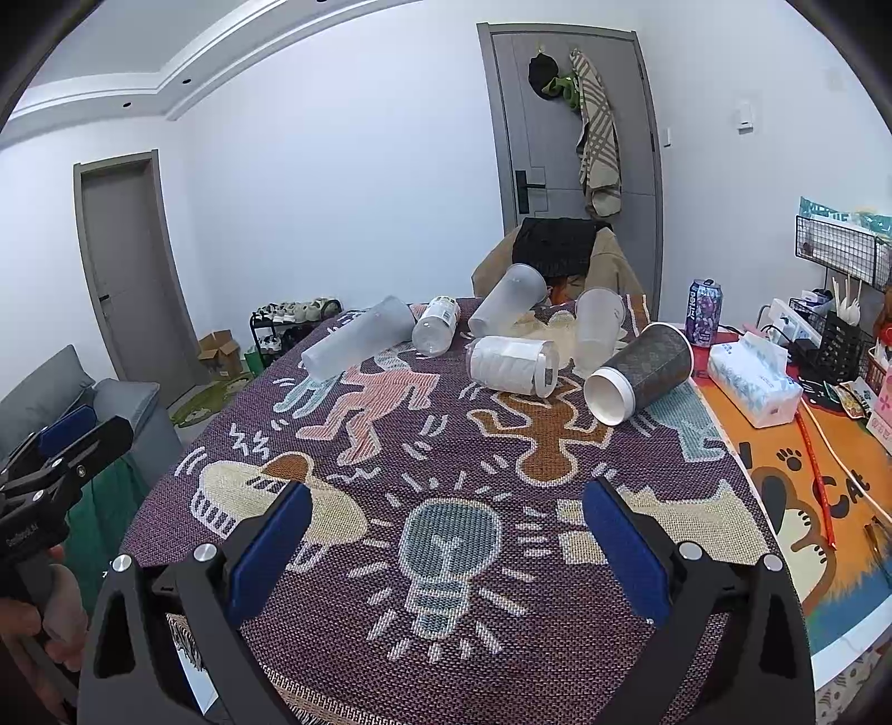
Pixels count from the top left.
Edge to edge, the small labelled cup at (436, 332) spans 2.3 inches.
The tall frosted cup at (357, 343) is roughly 2.7 inches across.
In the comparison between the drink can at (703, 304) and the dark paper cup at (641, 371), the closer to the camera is the dark paper cup.
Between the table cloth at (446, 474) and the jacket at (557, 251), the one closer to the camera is the table cloth.
